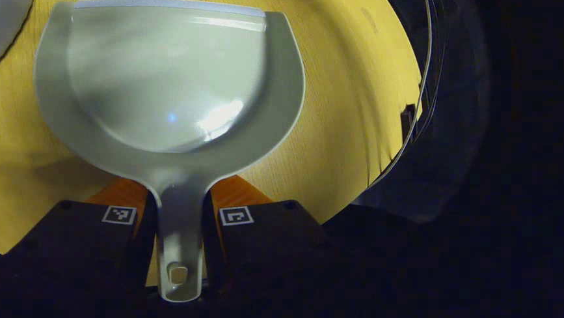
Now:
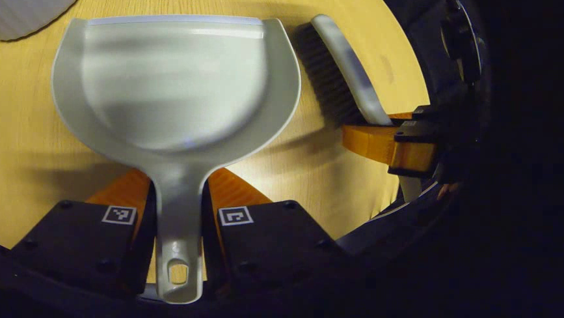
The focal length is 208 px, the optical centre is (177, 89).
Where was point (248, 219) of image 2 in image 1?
on the gripper
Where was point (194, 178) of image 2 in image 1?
on the gripper
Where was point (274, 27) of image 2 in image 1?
moved
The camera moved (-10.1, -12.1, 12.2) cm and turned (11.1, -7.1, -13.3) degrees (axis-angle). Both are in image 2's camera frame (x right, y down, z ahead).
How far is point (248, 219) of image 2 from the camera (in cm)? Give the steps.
Same point in image 1: it moves with the camera, so can't triangulate
Depth by eye ≈ 6.4 cm
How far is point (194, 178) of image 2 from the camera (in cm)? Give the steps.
Same point in image 1: it moves with the camera, so can't triangulate
Depth by eye ≈ 10.5 cm
